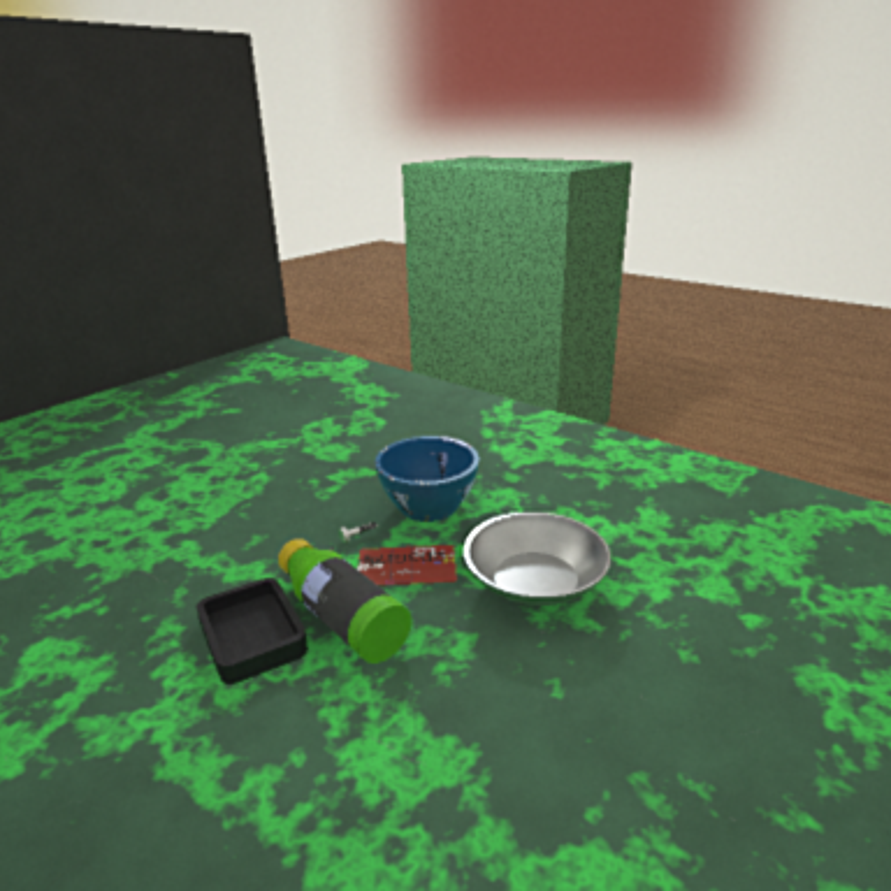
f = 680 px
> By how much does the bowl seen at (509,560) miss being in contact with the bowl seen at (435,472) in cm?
5.1 cm.
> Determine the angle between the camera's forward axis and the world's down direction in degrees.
64°.
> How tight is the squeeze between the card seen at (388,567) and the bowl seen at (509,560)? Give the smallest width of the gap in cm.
2.4 cm.
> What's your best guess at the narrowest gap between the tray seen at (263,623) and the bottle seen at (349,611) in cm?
0.7 cm.
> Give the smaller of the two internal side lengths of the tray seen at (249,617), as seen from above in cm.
5.4 cm.
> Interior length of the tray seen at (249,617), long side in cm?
7.5 cm.
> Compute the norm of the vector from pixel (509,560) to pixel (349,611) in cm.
16.4 cm.
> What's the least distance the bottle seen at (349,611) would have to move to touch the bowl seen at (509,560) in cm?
6.4 cm.
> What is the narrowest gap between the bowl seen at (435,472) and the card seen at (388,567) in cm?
3.5 cm.
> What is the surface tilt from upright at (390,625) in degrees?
0°.
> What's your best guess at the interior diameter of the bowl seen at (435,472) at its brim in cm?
9.3 cm.
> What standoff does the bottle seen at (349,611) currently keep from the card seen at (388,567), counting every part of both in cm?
1.5 cm.
